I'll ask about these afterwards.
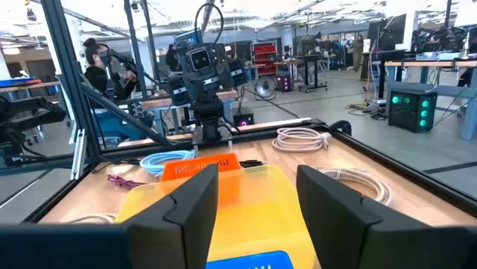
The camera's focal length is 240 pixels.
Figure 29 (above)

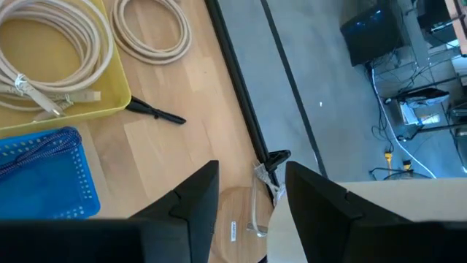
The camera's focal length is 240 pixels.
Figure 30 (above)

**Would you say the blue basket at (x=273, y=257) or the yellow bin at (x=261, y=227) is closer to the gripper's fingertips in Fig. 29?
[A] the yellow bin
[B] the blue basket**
B

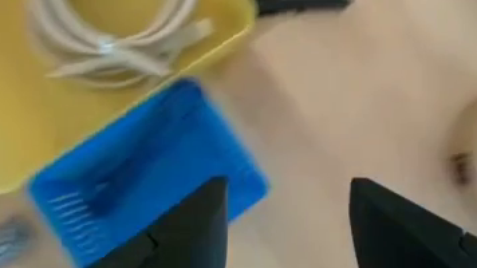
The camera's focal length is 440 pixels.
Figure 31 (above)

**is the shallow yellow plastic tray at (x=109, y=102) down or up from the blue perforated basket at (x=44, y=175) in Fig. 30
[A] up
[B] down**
A

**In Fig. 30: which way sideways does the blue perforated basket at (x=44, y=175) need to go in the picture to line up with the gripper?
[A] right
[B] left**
A

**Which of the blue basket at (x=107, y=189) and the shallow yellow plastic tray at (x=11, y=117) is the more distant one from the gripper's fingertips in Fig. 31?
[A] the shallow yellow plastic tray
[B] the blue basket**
A

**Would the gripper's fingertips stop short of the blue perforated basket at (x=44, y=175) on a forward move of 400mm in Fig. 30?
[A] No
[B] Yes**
A

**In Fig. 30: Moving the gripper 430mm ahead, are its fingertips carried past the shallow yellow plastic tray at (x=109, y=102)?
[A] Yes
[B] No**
A

